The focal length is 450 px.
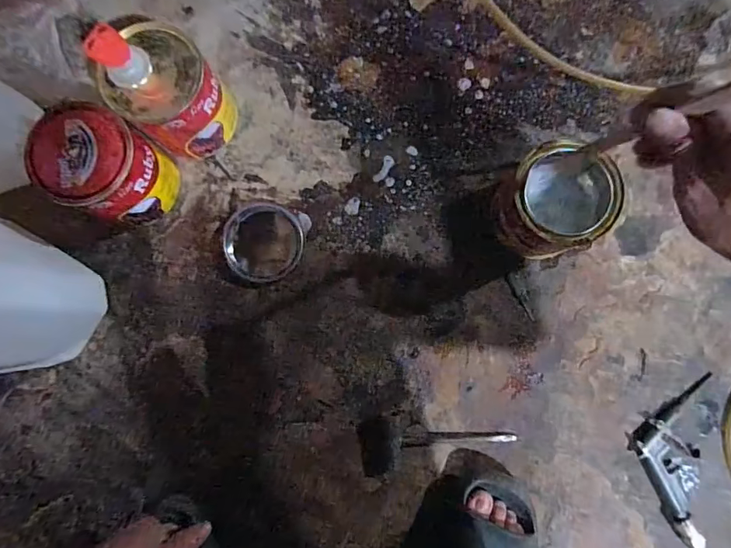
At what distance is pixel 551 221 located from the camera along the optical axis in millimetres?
540

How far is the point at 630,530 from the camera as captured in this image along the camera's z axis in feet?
1.766

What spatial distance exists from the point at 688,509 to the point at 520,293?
320mm

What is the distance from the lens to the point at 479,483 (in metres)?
0.529

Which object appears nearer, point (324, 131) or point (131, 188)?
point (131, 188)

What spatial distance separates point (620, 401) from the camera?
1.793ft

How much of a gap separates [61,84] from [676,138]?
0.666 m

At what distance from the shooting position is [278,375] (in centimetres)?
58.3

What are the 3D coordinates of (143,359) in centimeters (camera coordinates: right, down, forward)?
(-28.3, 11.0, 59.2)

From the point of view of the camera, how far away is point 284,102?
2.001 ft

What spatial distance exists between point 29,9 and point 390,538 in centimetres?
75.4

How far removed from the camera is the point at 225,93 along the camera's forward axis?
2.005 ft

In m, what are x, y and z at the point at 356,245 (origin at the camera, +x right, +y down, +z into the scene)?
(-0.010, -0.037, 0.587)

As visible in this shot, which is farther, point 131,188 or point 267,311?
point 267,311

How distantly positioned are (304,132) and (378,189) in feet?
0.411

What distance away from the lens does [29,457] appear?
0.595 metres

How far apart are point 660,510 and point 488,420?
22.9 centimetres

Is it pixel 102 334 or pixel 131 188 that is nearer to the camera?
pixel 131 188

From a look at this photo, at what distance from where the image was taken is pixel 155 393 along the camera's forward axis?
0.590 m

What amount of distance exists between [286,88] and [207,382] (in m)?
0.399

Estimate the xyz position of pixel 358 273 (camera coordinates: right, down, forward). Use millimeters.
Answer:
(-8, -1, 584)
